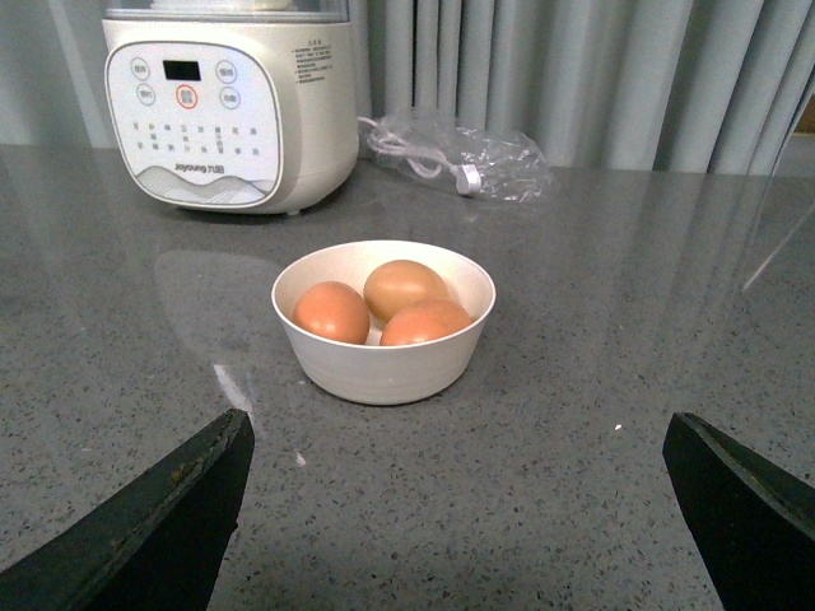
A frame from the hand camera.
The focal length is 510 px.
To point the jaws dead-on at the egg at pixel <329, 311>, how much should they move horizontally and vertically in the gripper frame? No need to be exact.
left 5 cm / down 6 cm
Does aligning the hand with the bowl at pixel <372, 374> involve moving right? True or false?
false
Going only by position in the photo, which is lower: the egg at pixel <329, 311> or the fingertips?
the fingertips
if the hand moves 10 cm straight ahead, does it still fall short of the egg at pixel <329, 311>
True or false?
true
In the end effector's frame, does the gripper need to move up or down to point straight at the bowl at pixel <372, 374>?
down
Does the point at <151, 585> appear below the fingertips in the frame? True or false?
true
